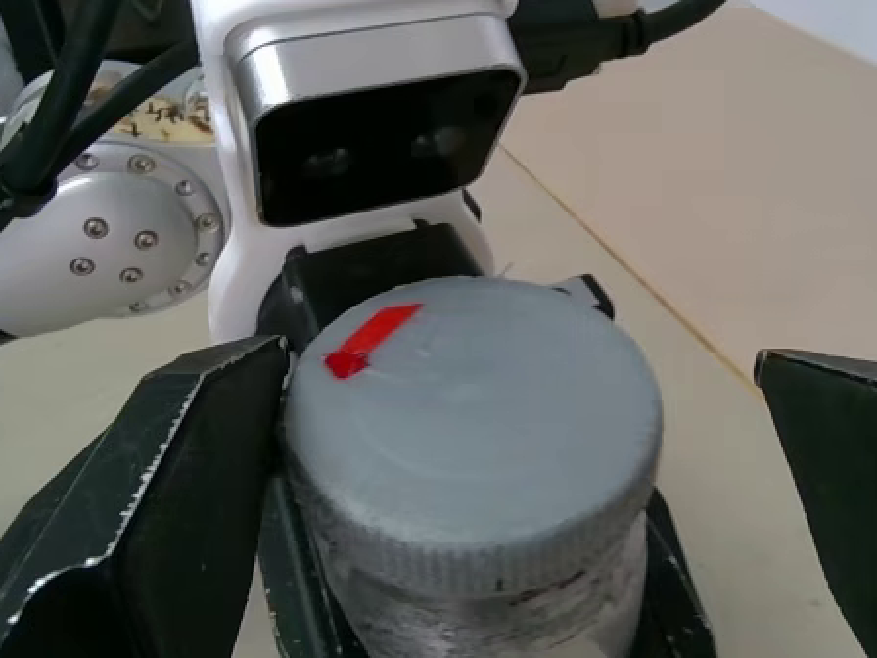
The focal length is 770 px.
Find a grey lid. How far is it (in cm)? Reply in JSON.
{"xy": [470, 467], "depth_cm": 8.6}
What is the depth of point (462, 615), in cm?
8.5
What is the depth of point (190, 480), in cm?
6.8
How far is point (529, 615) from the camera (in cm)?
8.6
